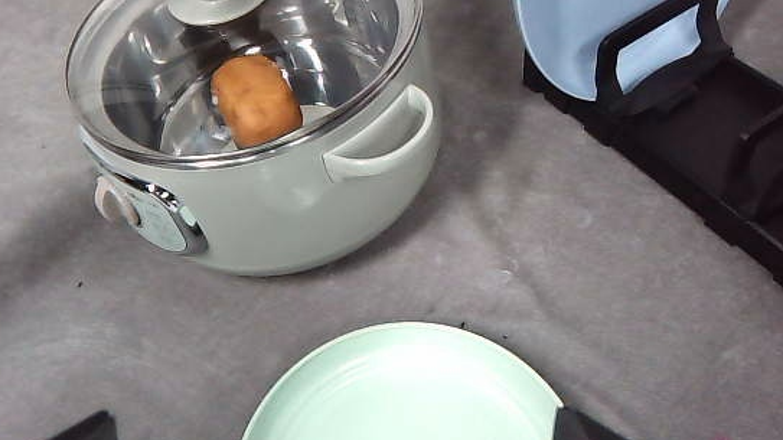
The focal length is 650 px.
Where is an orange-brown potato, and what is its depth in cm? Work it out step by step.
Pixel: (258, 97)
Opposite edges: (222, 114), (286, 82)
Size in the image = √((286 − 222)² + (114 − 82)²) = 72 px
Real size ≈ 5.0 cm
Distance = focal length × real size ÷ size in the image = 650 × 5.0 ÷ 72 = 45.1 cm
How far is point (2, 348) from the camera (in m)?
0.496
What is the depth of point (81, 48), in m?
0.444
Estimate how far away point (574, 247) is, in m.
0.445
